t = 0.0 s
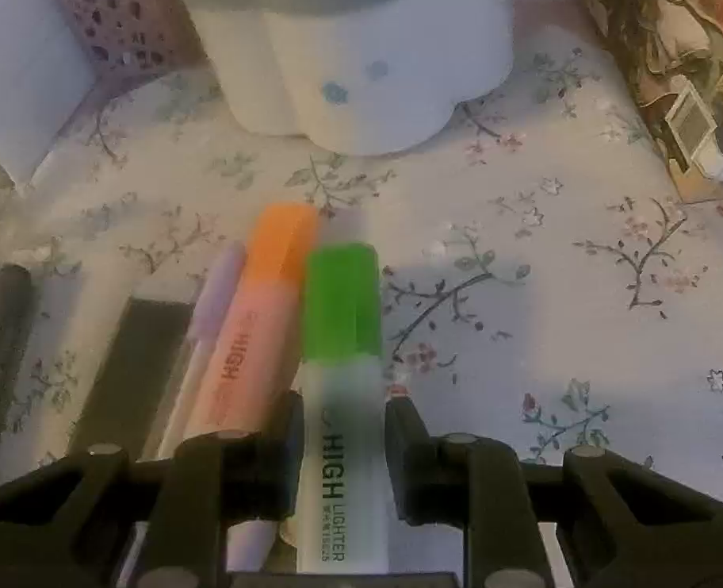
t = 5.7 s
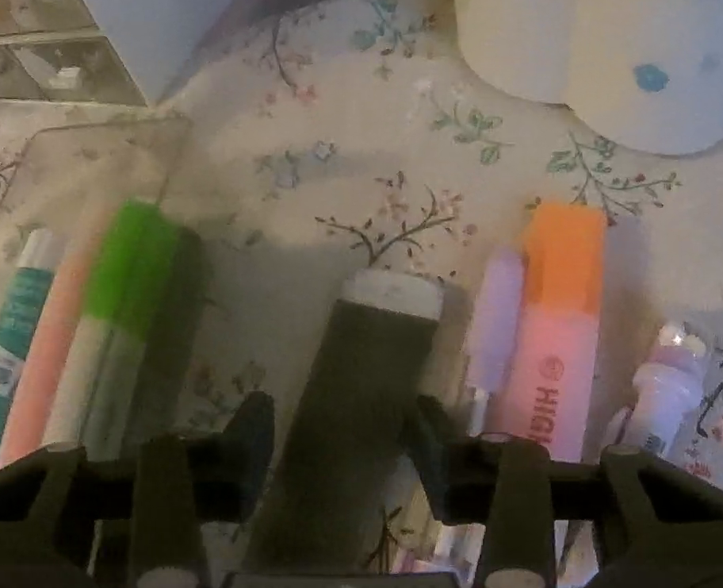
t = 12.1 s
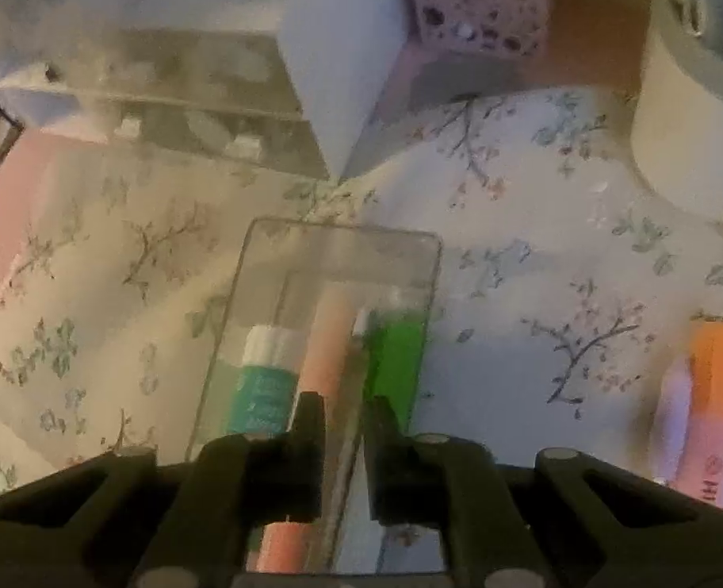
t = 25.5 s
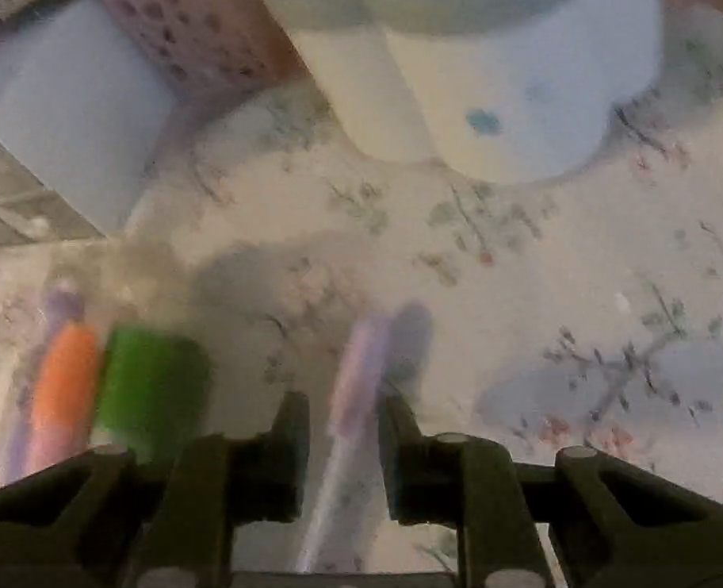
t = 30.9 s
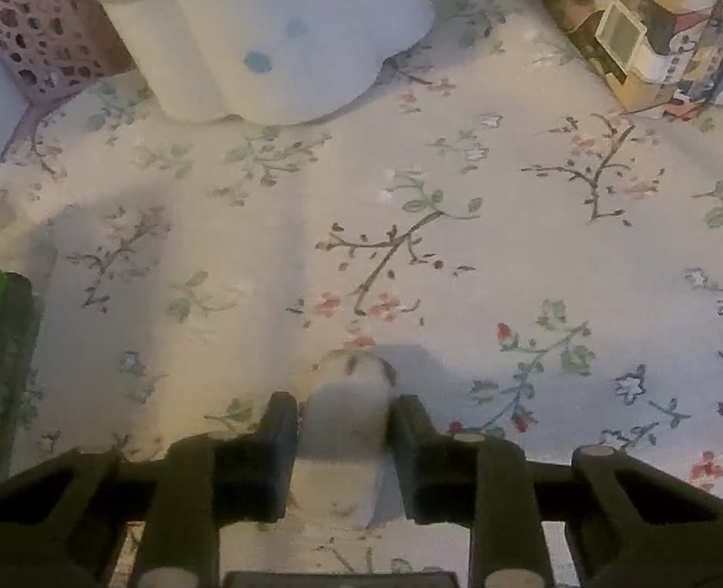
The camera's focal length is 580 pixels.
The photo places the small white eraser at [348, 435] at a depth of 138 millimetres.
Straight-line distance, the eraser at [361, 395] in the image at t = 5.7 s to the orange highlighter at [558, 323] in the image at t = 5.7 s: 60 millimetres.
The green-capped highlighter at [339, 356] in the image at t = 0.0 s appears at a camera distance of 145 millimetres.
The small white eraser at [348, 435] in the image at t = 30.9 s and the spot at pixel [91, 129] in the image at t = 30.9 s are 236 millimetres apart.
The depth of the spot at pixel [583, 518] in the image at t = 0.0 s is 76 millimetres.
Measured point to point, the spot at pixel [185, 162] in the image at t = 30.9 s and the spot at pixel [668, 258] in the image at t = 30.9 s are 204 millimetres apart.
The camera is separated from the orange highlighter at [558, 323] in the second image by 159 millimetres.
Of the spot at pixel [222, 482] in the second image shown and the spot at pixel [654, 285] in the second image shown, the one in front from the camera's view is the spot at pixel [222, 482] in the second image shown.
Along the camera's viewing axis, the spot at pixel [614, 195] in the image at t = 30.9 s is 191 millimetres out.
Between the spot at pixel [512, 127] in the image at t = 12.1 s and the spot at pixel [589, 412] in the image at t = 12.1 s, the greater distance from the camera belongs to the spot at pixel [512, 127] in the image at t = 12.1 s.
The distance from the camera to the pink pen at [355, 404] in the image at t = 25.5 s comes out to 194 millimetres.
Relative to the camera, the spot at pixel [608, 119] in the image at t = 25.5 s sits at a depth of 200 millimetres.
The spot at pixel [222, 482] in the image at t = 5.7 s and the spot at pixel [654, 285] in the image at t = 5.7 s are 144 millimetres apart.
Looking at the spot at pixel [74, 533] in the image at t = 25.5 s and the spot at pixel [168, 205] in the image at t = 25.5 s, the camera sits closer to the spot at pixel [74, 533] in the image at t = 25.5 s.
